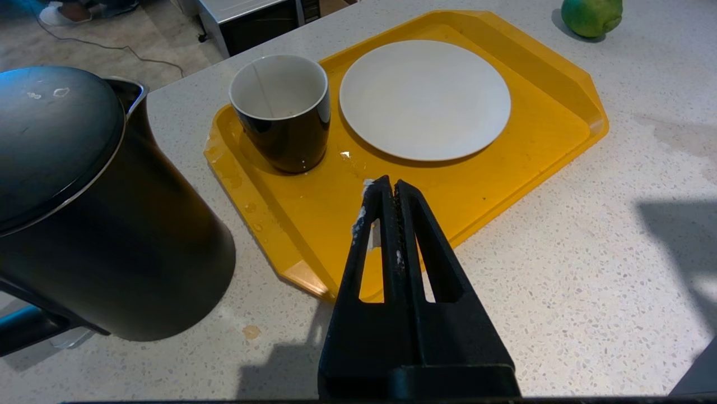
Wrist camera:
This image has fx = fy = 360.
A grasp on the black mug requires a jaw opening of about 8.3 centimetres.
Measured from the camera, the farther of the white plate and the yellow tray is the white plate.
The black kettle lies at roughly 22.1 centimetres from the camera.
